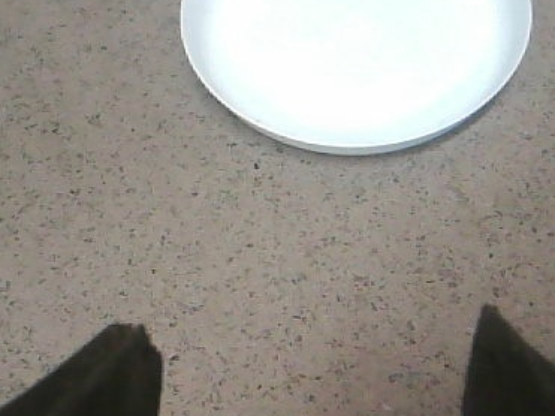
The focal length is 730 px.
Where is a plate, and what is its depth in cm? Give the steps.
Location: (356, 18)
Edges: (181, 20), (530, 20)
Apparent size = 530 − 181 = 349 px
True size ≈ 18.1 cm
Distance from the camera = focal length × true size / apparent size = 730 × 18.1 / 349 = 37.9 cm
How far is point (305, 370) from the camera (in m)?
0.309
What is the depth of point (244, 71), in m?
0.386
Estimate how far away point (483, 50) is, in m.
0.385
